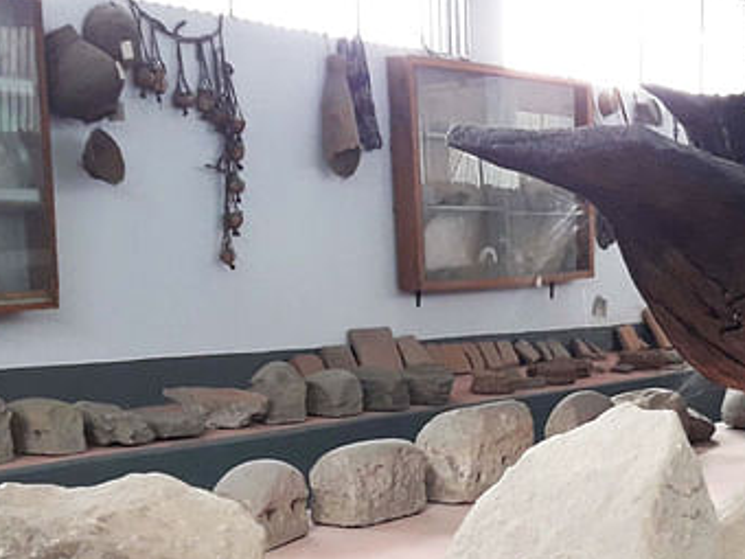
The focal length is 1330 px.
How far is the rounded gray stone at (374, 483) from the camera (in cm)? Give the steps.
Opposite edges: (308, 483), (427, 483)
Real size ~ 34.7 cm
Size in the image = 427 - 308 = 119 px
Distance = focal length * real size / size in the image = 1330 * 34.7 / 119 = 387.8 cm
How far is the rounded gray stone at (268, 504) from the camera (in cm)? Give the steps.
Opposite edges: (240, 463), (307, 534)
Real size ~ 25.8 cm
Size in the image = sqrt((307 - 240)**2 + (534 - 463)**2) = 98 px
Distance = focal length * real size / size in the image = 1330 * 25.8 / 98 = 350.1 cm
